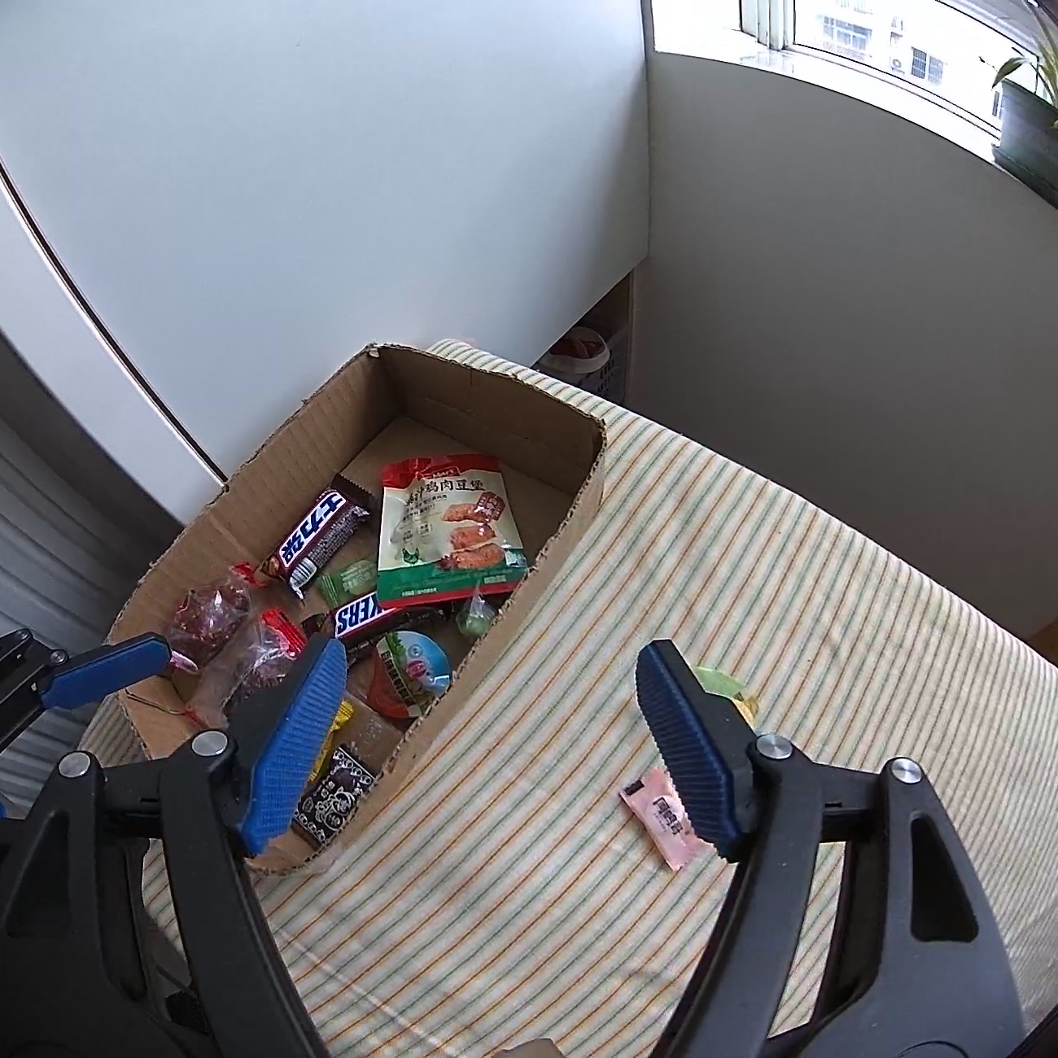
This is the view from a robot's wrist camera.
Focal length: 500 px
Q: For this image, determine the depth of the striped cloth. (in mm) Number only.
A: 243
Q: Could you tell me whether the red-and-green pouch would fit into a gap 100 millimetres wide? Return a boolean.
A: true
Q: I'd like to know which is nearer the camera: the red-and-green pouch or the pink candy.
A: pink candy
